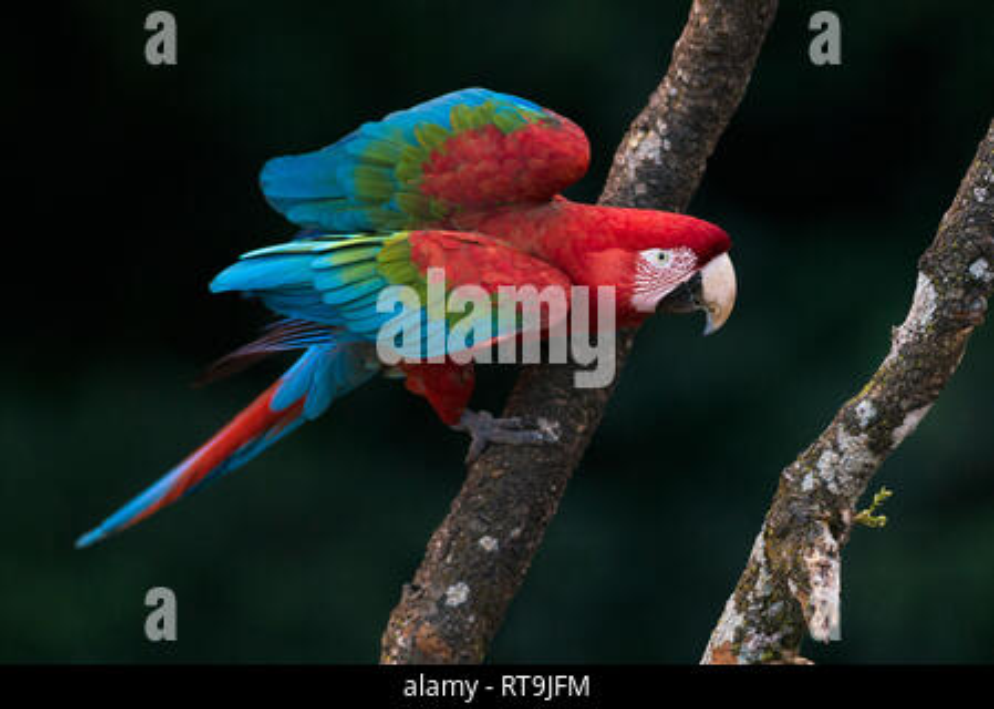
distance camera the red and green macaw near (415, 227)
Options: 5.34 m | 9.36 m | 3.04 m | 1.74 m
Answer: 1.74 m
